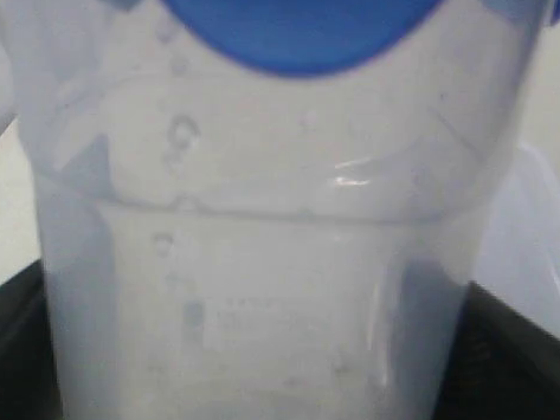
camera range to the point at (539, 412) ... 76 millimetres
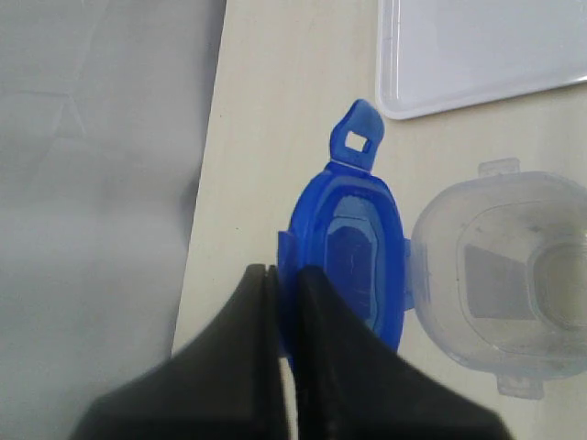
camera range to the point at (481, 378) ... 326 millimetres
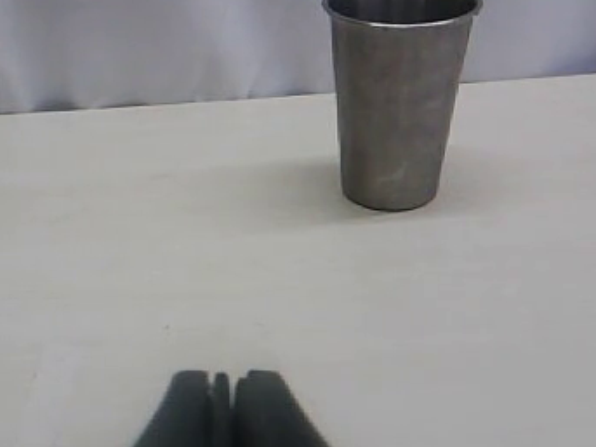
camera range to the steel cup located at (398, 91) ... 481 millimetres
